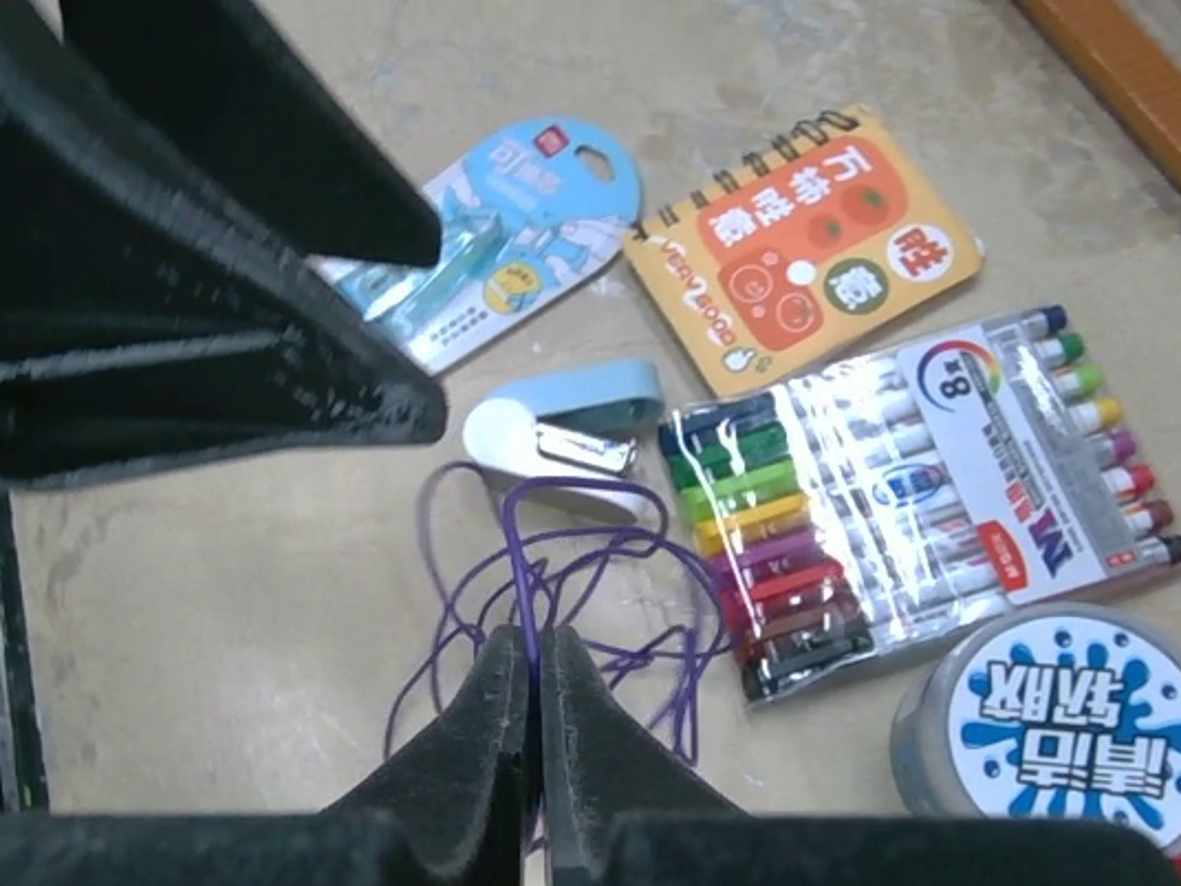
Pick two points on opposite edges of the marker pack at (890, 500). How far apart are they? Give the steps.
Physical size: about 13.9 cm
Opposite edges: (710, 562), (1119, 423)
Size in pixels = sqrt((1119 - 710)^2 + (562 - 423)^2) = 432 px
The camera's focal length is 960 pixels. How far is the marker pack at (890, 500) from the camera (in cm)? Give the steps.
Distance = focal length * physical size / size in pixels = 960 * 13.9 / 432 = 30.9 cm
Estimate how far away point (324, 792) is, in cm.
32.4
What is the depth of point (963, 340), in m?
0.314
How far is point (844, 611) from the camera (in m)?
0.298
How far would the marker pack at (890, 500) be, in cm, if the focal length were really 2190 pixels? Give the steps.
Distance = focal length * physical size / size in pixels = 2190 * 13.9 / 432 = 70.5 cm
